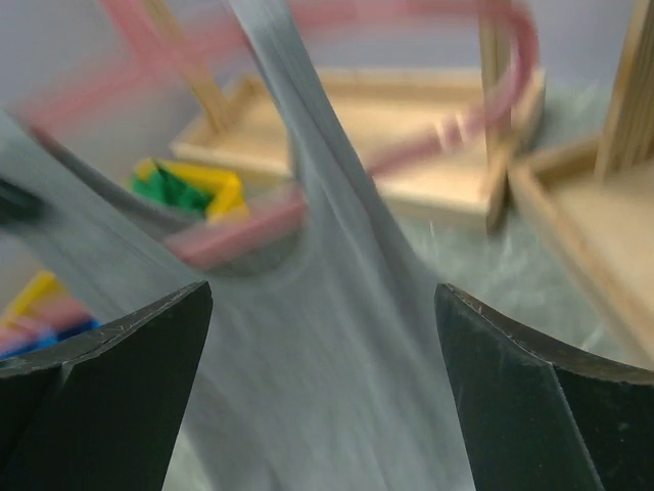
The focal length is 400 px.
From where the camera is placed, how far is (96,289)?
0.761 ft

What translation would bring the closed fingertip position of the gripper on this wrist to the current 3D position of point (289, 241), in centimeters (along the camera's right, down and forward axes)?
(-2.4, -1.9, 10.9)

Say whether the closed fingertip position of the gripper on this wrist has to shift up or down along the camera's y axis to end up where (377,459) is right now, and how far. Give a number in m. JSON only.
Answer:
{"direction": "down", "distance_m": 0.172}

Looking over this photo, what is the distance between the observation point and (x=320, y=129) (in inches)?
8.50

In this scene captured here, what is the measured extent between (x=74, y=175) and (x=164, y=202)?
0.44 metres

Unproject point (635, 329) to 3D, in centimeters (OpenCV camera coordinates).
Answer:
(24.0, 6.9, 31.7)

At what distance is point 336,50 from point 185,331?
0.74 m

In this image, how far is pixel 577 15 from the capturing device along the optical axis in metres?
0.51

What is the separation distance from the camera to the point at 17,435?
0.06m

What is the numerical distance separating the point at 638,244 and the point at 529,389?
42.2 cm

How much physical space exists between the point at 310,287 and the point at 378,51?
0.57 metres

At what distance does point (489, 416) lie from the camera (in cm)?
9.7

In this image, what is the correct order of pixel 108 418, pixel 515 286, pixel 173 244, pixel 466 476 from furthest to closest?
pixel 515 286
pixel 466 476
pixel 173 244
pixel 108 418

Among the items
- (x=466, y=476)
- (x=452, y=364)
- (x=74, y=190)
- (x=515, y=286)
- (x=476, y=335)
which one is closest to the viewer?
(x=476, y=335)

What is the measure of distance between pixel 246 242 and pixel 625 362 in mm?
343

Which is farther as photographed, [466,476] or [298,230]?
[466,476]

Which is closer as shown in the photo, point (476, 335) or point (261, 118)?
point (476, 335)

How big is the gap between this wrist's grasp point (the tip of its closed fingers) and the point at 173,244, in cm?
12.6

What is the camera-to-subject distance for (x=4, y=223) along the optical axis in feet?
0.66

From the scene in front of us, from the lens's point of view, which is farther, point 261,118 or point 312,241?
point 261,118

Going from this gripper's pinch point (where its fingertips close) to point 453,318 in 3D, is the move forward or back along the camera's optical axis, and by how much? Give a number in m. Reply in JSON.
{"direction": "back", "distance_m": 0.022}

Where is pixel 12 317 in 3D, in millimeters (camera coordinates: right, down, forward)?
(-476, 110, 587)

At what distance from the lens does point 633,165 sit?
0.45 metres

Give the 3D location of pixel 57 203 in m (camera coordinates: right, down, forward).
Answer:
(-0.143, -0.021, 0.206)

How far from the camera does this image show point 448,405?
1.105ft

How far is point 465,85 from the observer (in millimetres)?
579

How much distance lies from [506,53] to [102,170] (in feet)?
2.13
